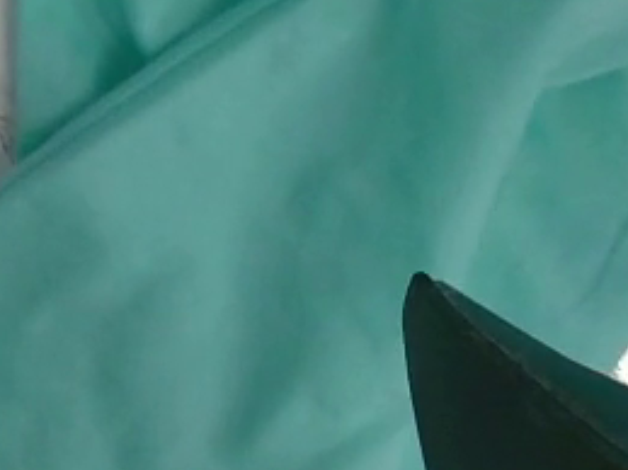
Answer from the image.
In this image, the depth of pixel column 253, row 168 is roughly 0.26 m.
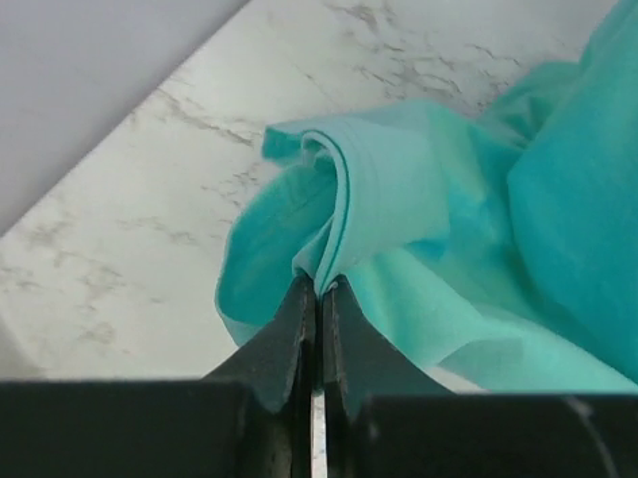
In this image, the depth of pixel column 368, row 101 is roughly 0.44 m.
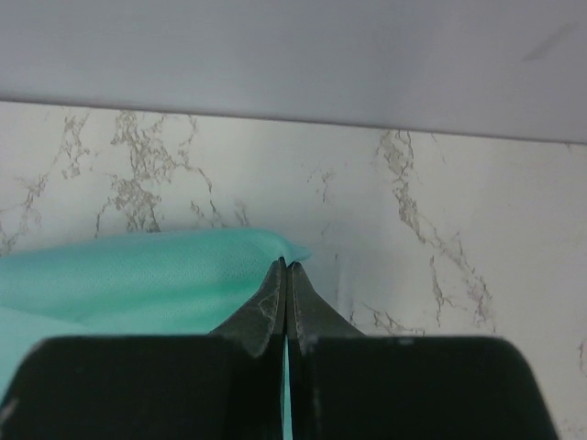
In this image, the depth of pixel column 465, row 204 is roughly 0.20 m.
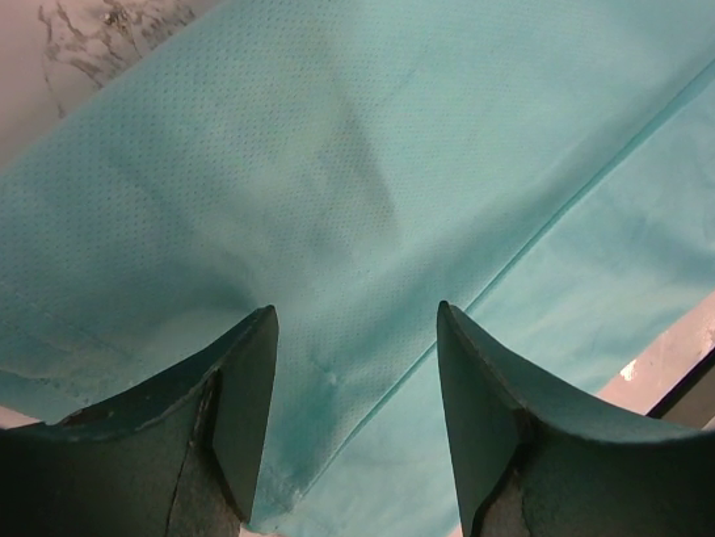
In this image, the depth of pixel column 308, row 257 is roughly 0.16 m.
